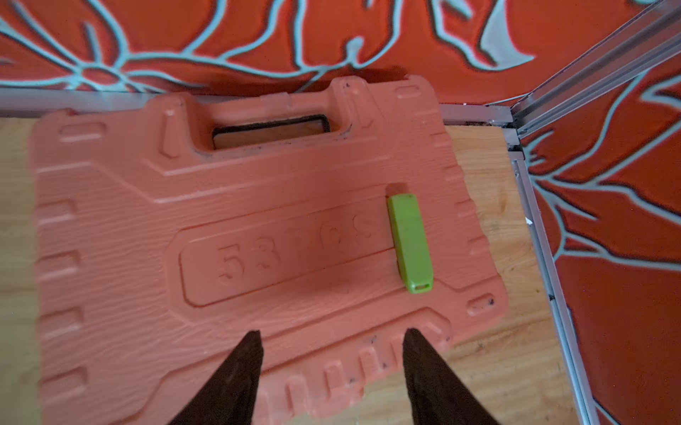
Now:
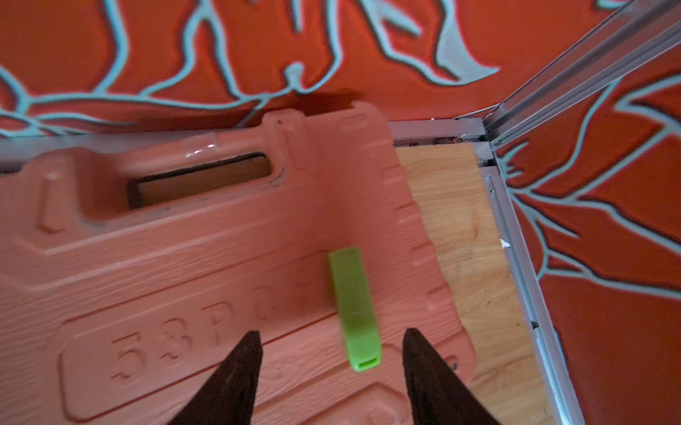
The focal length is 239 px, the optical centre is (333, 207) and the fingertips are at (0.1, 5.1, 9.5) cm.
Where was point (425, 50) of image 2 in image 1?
[472, 33]
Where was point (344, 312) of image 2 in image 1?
[404, 243]
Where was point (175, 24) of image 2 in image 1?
out of view
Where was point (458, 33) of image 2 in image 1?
[505, 18]
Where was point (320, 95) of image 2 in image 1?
[371, 71]
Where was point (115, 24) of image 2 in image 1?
out of view
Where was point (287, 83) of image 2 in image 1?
[345, 56]
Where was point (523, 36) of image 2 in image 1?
[561, 25]
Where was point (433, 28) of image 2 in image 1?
[483, 12]
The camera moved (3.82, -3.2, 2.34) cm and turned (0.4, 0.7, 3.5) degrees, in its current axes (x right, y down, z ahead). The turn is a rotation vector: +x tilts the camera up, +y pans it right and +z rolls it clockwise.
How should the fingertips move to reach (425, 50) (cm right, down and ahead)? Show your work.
In image 1: (472, 33)
Lens distortion: small
With the camera's turn undone = (472, 33) rotated by (-0.4, -0.7, -3.5) degrees = (457, 29)
Shift in x = 457 - 425 = 32 px
Pixels from centre = 457 - 333 = 124 px
Depth = (focal length * move right - pixels from centre * move ahead) / shift = (239 * 3.82 - 124 * 2.34) / 32 = (912.98 - 290.16) / 32 = 622.82 / 32 = 19.5 cm
Right of the camera ~ 7.5 cm
Down from the camera ~ -12.0 cm
Offset = (right, down, depth) - fingertips = (7.5, -12.0, 19.5) - (0.1, 5.1, 9.5) = (7.4, -17.1, 10.0) cm
Would closing now pinch that exact spot? no
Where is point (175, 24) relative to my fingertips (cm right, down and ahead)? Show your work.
In image 1: out of view, so can't triangulate
Depth ~ 13.8 cm
Right of the camera ~ -9.2 cm
Down from the camera ~ -9.9 cm
Offset = (right, down, depth) - fingertips = (-9.2, -9.9, 13.8) - (0.1, 5.1, 9.5) = (-9.3, -15.0, 4.3) cm
Would closing now pinch that exact spot? no
